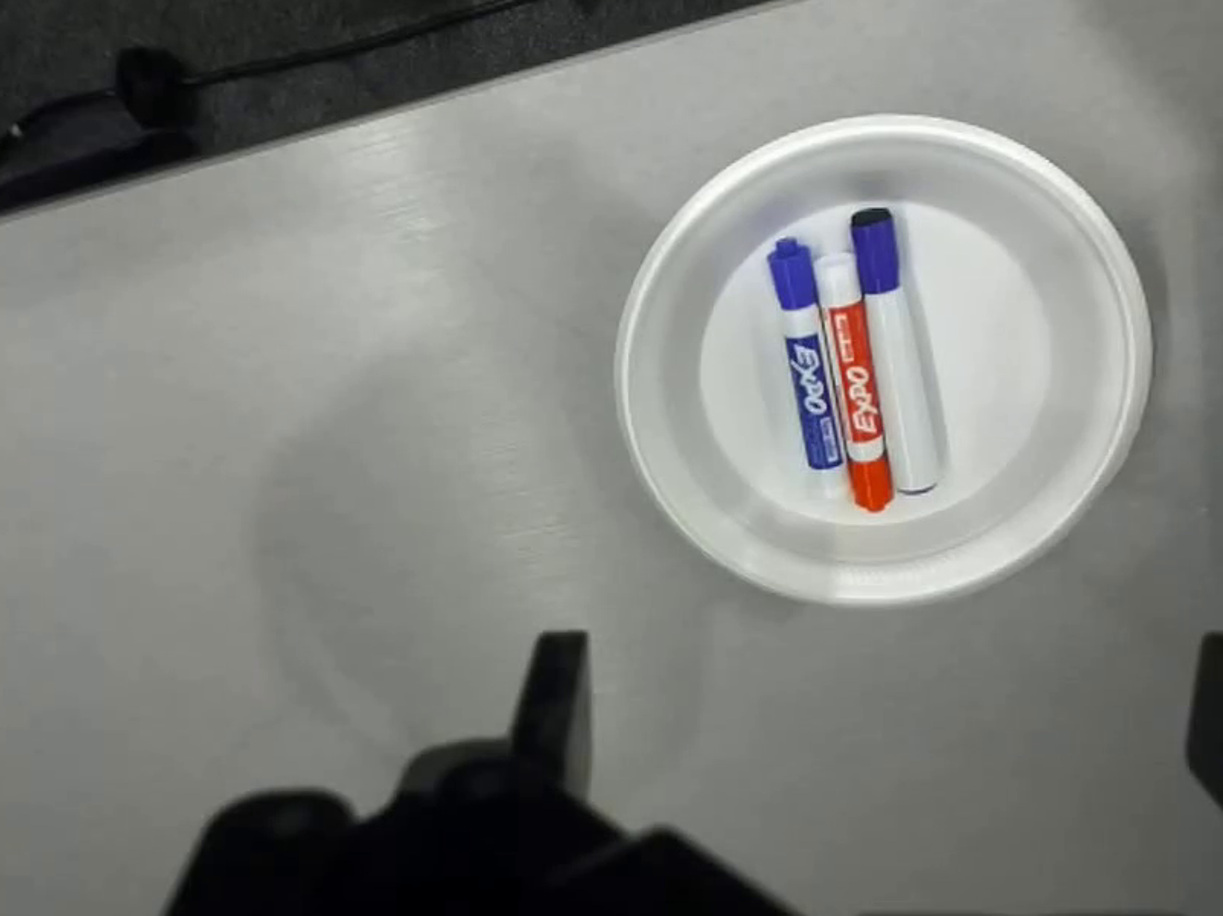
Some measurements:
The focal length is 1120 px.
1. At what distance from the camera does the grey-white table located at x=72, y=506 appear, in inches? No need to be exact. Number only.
23
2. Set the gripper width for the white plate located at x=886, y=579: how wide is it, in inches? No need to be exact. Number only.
9
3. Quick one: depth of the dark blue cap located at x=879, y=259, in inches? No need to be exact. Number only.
18
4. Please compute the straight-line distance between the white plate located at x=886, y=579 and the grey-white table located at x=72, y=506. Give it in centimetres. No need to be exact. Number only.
41
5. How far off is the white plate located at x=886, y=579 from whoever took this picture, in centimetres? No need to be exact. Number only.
53
